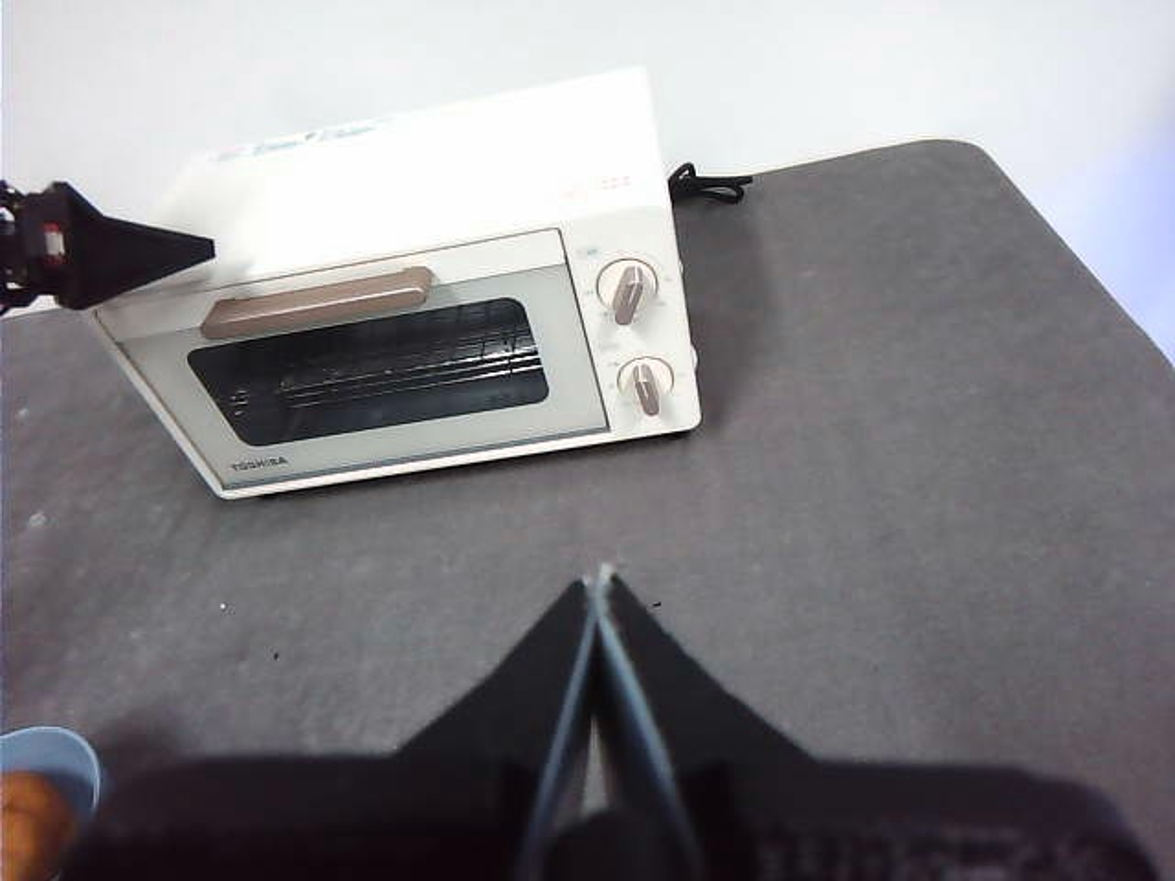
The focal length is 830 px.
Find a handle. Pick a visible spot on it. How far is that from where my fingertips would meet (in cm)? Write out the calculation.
Where the fingertips would meet: pixel (601, 597), depth: about 13.4 cm
Handle: pixel (364, 298), depth: about 46.8 cm
Ahead = object depth - fingertip depth = 46.8 - 13.4 = 33.4 cm
Right of the fingertips: about -13.4 cm
Down from the fingertips: about -10.5 cm
Distance = sqrt(ahead^2 + right^2 + down^2) = sqrt(33.4^2 + (-13.4)^2 + (-10.5)^2) = 37.5 cm
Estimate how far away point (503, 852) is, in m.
0.06
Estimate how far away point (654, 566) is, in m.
0.53
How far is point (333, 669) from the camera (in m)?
0.52
